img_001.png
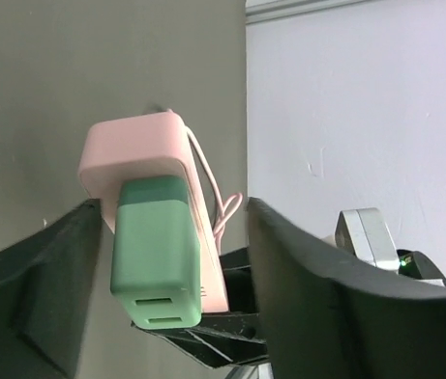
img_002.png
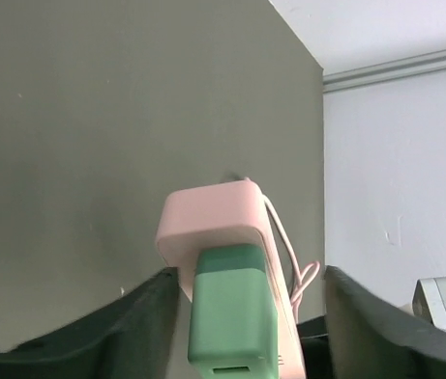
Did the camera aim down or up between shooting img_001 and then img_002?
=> Up.
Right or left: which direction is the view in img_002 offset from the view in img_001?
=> Left.
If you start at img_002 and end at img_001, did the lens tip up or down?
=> Down.
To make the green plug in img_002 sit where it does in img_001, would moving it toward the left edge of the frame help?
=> Yes.
